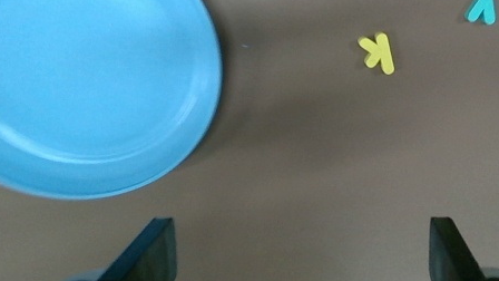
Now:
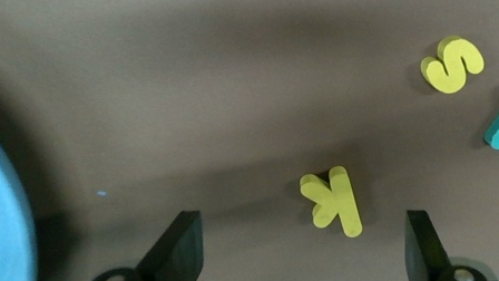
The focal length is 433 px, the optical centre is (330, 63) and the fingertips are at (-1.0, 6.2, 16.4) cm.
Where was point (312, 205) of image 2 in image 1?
[366, 53]
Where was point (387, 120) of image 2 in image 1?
[408, 3]
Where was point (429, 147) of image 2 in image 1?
[433, 20]
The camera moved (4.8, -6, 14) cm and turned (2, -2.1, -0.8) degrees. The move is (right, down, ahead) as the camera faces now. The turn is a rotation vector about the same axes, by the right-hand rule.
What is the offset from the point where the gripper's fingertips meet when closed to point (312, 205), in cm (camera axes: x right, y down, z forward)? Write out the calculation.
Same point in image 1: (366, 53)
Lens distortion: small
Without the rotation = (366, 53) rotated by (-2, 2.1, 0.8) degrees = (382, 69)
Shift in y = 69 - 205 = -136 px
Pixels from centre = 69 - 63 = 6 px
Depth = (focal length * move down - pixels from centre * move ahead) / shift = (433 * (-6) - 6 * 14) / (-136) = (-2598 - 84) / (-136) = -2682 / (-136) = 19.7 cm
Right of the camera = (x - centre x) * depth / focal length = (312 - 330) * 19.7 / 433 = -0.8 cm
Down from the camera = (y - centre y) * depth / focal length = (205 - 63) * 19.7 / 433 = 6.5 cm
From the fingertips = (right, down, depth) - fingertips = (-0.8, 6.5, 19.7) - (-1.0, 6.2, 16.4) = (0.2, 0.3, 3.3) cm
Between the fingers? no
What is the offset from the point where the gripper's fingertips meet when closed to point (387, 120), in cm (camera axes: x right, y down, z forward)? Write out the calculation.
Same point in image 1: (408, 3)
Lens distortion: small
Without the rotation = (408, 3) rotated by (-2, 2.1, 0.8) degrees = (425, 19)
Shift in y = 19 - 120 = -101 px
Pixels from centre = 19 - 63 = -44 px
Depth = (focal length * move down - pixels from centre * move ahead) / shift = (433 * (-6) - (-44) * 14) / (-101) = (-2598 - (-616)) / (-101) = -1982 / (-101) = 19.6 cm
Right of the camera = (x - centre x) * depth / focal length = (387 - 330) * 19.6 / 433 = 2.6 cm
Down from the camera = (y - centre y) * depth / focal length = (120 - 63) * 19.6 / 433 = 2.6 cm
From the fingertips = (right, down, depth) - fingertips = (2.6, 2.6, 19.6) - (-1.0, 6.2, 16.4) = (3.6, -3.6, 3.2) cm
Between the fingers? no
